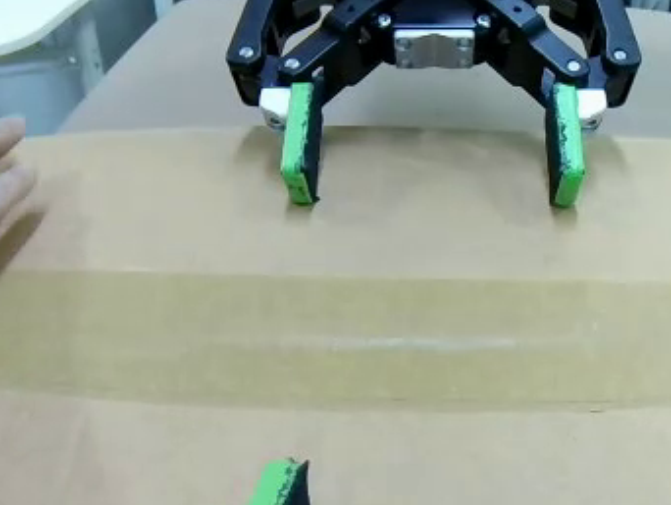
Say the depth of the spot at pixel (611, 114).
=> 20.2 inches or so.
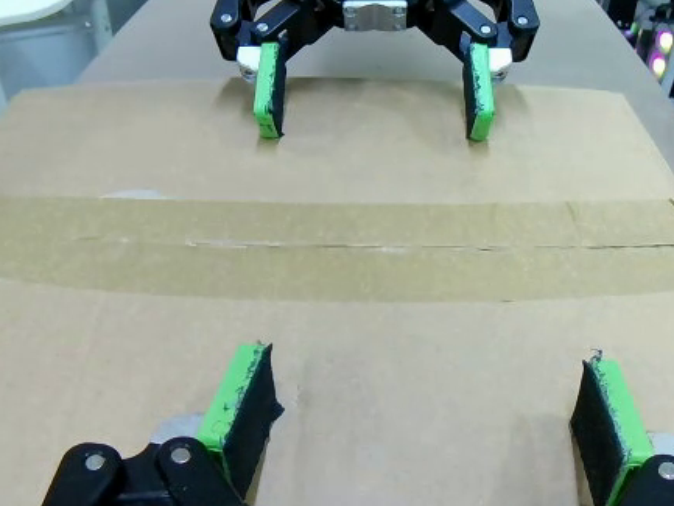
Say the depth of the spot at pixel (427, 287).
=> 7.0 inches or so.
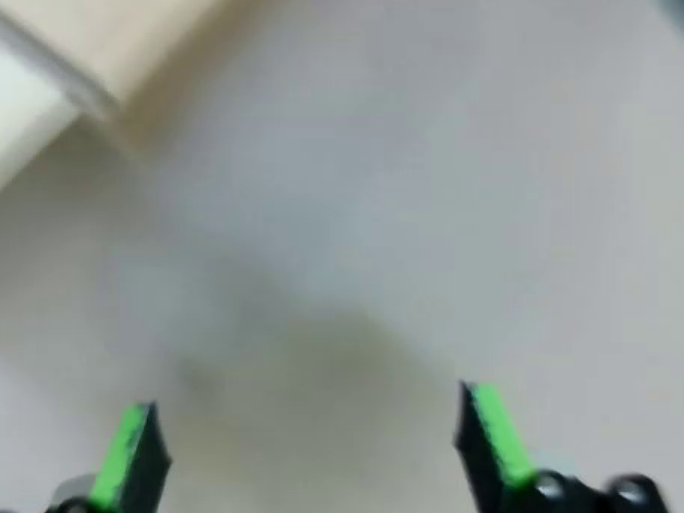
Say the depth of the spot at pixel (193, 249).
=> 8.5 inches or so.
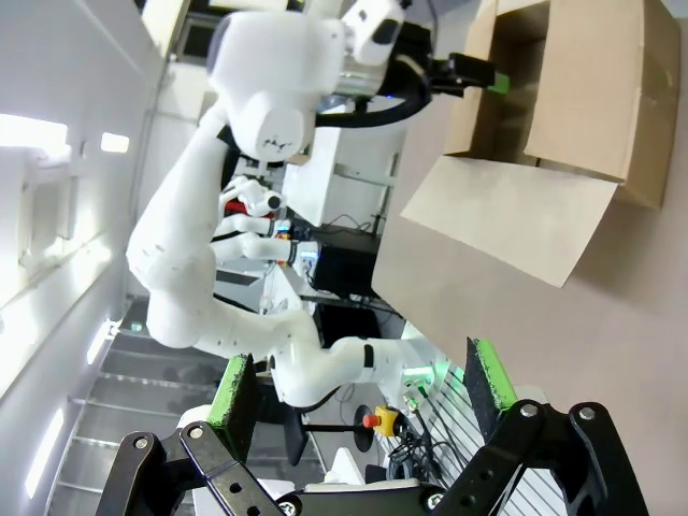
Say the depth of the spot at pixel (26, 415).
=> 85.7 inches or so.
